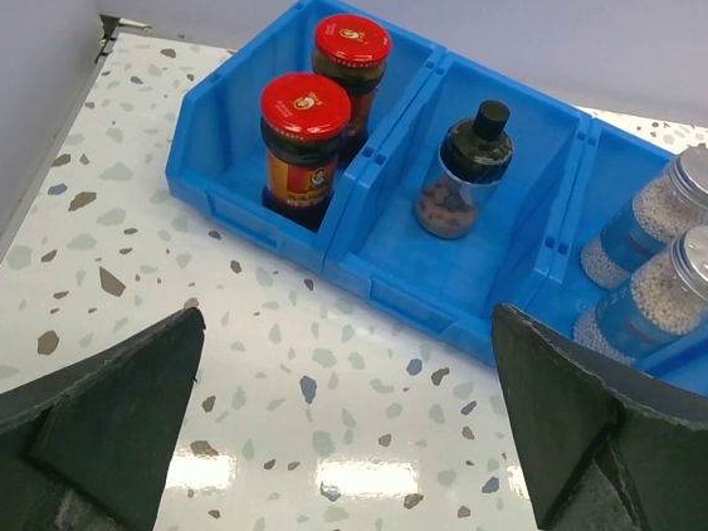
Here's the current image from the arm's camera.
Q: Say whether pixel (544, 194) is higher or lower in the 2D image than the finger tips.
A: Pixel (544, 194) is higher in the 2D image.
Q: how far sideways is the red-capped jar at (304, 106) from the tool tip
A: Approximately 1.6 inches left.
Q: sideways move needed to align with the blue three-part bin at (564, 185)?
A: It comes to 6.5 inches right.
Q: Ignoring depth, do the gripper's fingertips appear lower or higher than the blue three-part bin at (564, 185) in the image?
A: The gripper's fingertips are lower in the image.
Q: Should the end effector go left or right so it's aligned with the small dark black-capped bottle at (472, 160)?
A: Right, no doubt.
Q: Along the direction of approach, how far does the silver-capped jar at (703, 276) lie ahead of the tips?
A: 4.3 inches ahead.
